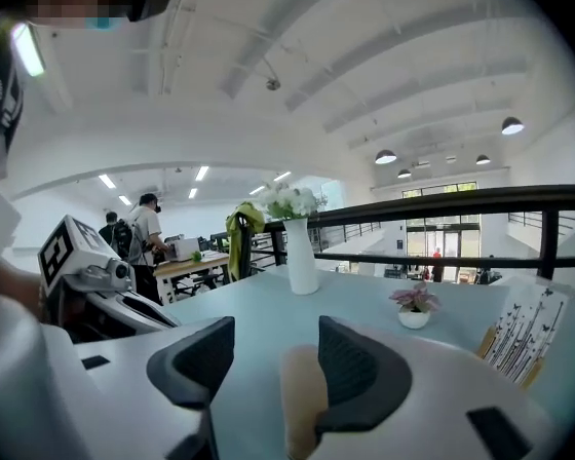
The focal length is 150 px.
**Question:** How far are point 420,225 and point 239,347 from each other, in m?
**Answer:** About 7.36m.

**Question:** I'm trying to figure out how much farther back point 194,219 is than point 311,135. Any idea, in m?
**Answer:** Around 1.56m, I think.

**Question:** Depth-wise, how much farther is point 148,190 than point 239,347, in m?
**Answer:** Depth difference is 4.29m.

